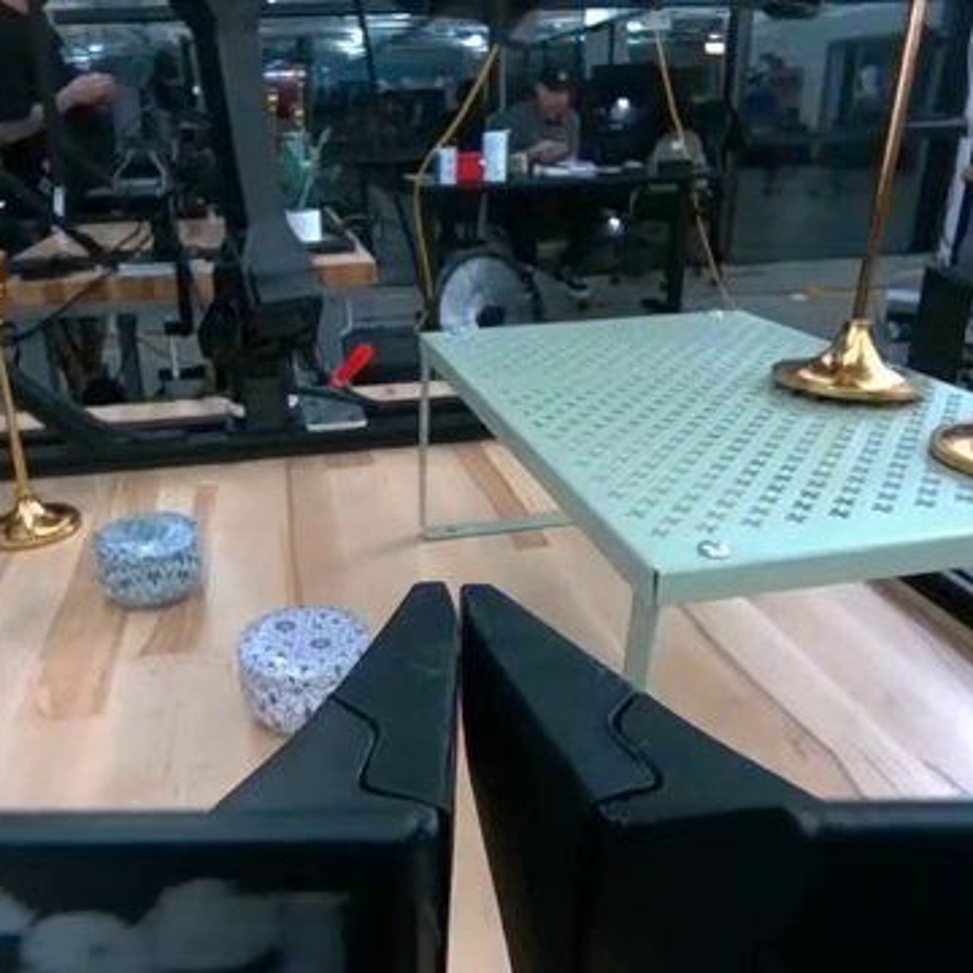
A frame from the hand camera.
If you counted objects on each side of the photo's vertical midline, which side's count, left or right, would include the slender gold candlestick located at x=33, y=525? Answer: left
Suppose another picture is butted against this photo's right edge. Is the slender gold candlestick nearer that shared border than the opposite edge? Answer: no
